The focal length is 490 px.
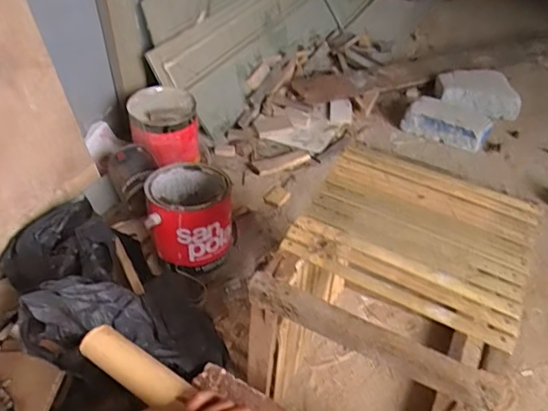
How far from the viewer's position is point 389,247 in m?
0.573

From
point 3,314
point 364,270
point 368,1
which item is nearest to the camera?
point 364,270

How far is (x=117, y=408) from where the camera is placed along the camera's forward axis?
2.492 feet

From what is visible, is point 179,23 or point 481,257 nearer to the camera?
point 481,257

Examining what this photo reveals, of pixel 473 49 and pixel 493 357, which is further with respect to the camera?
pixel 473 49

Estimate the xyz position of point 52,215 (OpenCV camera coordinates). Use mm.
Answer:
(-424, 19, 932)

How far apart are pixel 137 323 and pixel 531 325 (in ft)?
2.223

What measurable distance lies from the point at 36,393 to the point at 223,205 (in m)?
0.403

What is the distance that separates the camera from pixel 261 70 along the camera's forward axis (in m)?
1.432

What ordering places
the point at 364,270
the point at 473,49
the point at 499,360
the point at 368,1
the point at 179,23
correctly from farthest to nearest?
1. the point at 368,1
2. the point at 473,49
3. the point at 179,23
4. the point at 364,270
5. the point at 499,360

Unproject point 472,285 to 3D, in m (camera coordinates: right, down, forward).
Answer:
(0.216, 0.087, 0.530)

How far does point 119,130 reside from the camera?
1.216 m

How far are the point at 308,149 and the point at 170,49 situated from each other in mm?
428

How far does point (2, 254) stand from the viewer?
0.889 meters

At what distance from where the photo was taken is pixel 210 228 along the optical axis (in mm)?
854

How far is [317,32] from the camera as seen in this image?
67.66 inches

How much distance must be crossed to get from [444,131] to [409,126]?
0.295 ft

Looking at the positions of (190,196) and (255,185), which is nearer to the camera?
(190,196)

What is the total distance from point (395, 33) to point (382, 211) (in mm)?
1590

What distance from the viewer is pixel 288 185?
1.144 metres

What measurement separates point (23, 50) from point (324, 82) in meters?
0.823

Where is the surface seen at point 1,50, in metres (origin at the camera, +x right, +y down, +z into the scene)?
(-0.478, -0.272, 0.856)

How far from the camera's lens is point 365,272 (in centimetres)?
53.1
